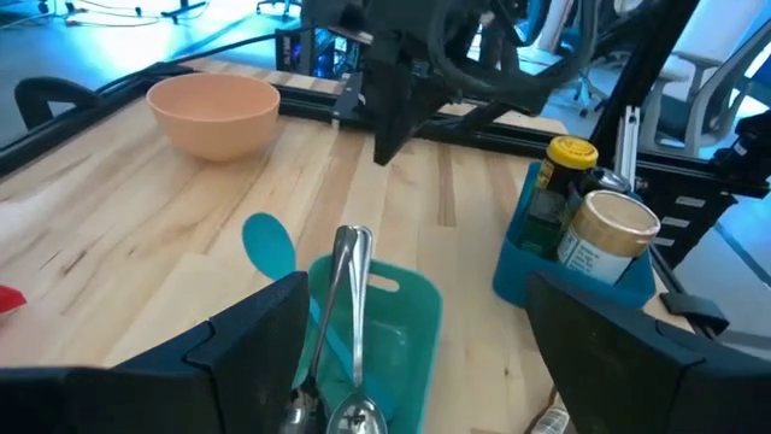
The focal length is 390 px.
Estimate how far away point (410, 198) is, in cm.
48.8
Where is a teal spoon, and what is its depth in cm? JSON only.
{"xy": [266, 239], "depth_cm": 30.0}
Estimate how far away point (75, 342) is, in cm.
28.0
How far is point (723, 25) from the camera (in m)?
2.155
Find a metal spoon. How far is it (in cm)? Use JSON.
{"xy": [363, 414], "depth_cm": 23.9}
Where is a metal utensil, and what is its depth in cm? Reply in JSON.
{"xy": [306, 411], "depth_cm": 24.6}
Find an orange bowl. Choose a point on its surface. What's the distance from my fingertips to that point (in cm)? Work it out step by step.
Where the fingertips would meet: pixel (424, 289), depth ~ 11.0 cm
Orange bowl: pixel (215, 109), depth ~ 52.9 cm
Forward = object depth - fingertip depth = 52.9 - 11.0 = 41.9 cm
Right of the fingertips ~ -24.6 cm
Down from the fingertips ~ -17.1 cm
Total distance = sqrt(forward**2 + right**2 + down**2) = sqrt(41.9**2 + (-24.6)**2 + (-17.1)**2) = 51.5 cm
